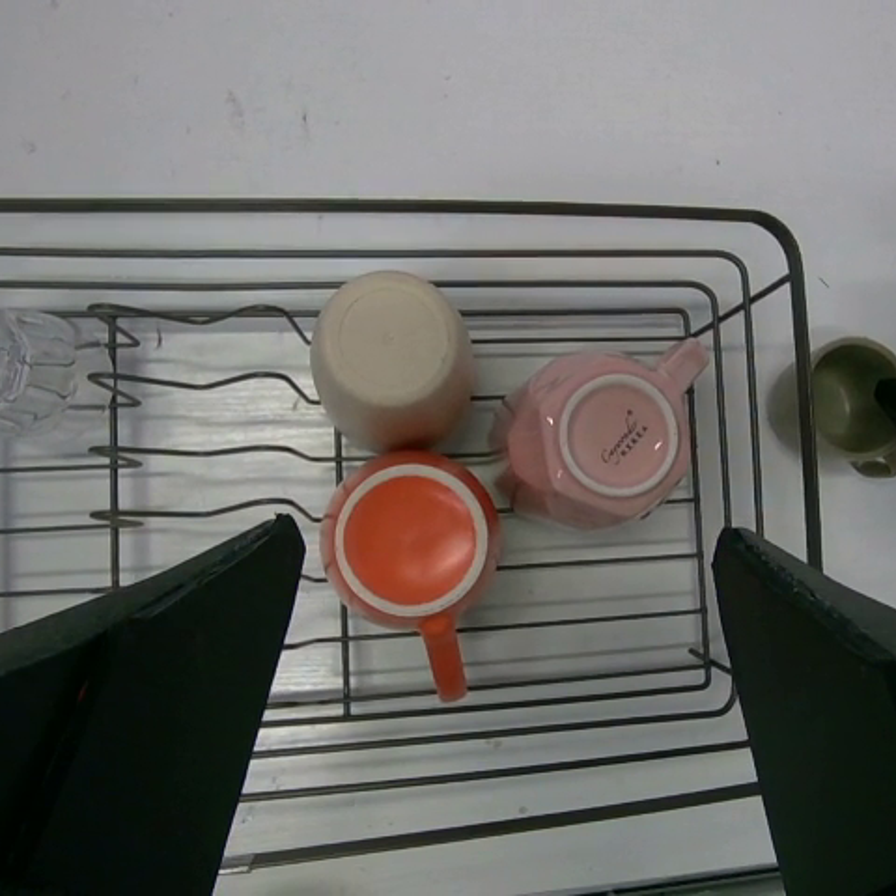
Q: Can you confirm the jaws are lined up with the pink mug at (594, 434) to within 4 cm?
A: No.
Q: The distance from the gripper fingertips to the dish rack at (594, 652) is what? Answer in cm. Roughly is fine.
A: 28 cm.
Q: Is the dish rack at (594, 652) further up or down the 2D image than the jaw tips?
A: Down.
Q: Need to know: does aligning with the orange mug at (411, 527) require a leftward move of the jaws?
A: Yes.
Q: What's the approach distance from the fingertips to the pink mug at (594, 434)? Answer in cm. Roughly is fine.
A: 10 cm.
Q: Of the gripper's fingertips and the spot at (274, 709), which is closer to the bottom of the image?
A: The spot at (274, 709).
